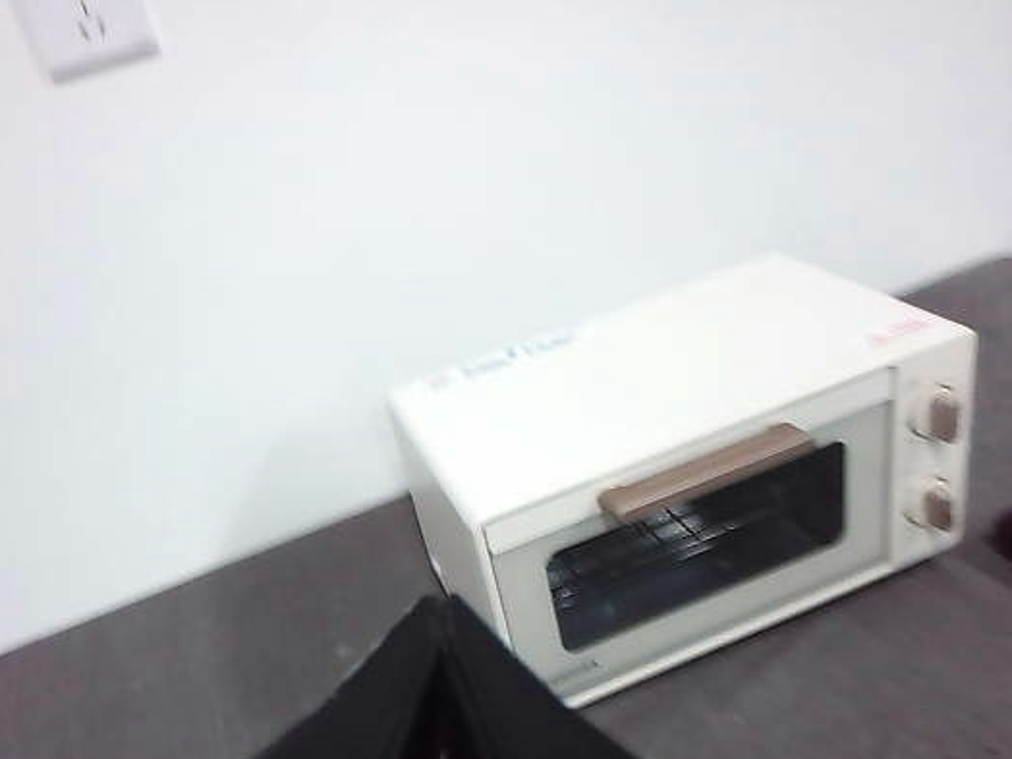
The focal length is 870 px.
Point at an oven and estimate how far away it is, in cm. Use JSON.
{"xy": [696, 476], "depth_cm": 52.0}
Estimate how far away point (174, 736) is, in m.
0.70
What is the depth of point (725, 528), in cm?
59.2
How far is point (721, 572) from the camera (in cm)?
60.2
